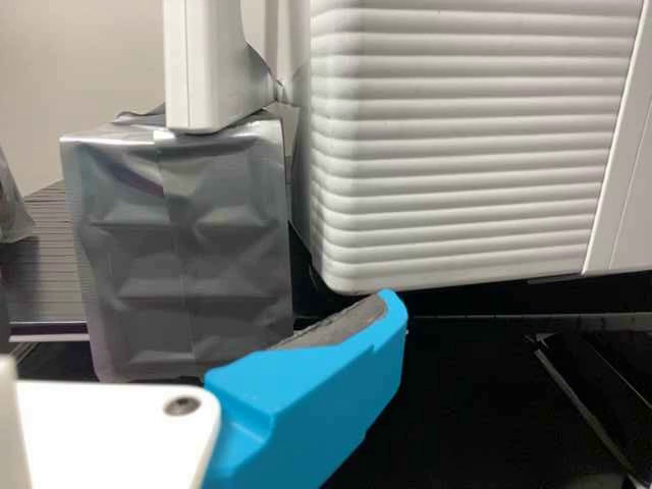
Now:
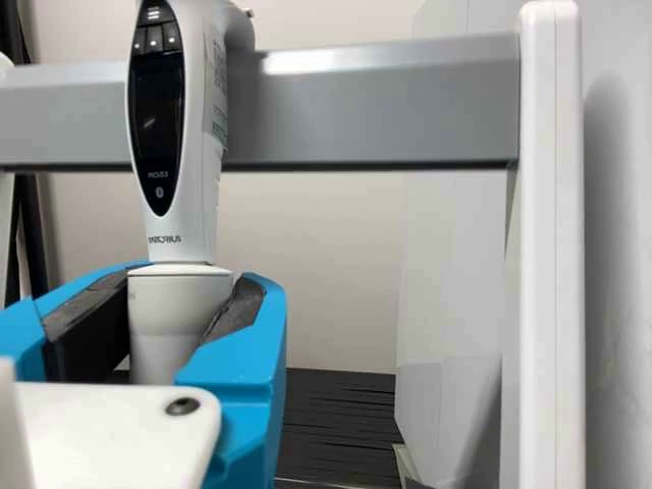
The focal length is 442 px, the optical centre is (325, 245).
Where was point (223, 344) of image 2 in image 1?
on the gripper
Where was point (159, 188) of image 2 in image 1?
out of view
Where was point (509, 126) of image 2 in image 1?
out of view
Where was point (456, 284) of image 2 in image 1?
out of view
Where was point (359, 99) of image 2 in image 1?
out of view
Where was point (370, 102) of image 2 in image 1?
out of view
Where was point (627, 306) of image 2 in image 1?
out of view
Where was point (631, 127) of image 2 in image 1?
out of view
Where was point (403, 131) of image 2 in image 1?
out of view
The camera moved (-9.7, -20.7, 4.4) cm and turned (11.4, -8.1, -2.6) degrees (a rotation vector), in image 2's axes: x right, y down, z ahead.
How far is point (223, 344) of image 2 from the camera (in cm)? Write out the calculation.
Same point in image 1: it moves with the camera, so can't triangulate
Depth ≈ 8.8 cm
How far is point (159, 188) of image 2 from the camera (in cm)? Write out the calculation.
Same point in image 1: out of view, so can't triangulate
Depth ≈ 11.8 cm
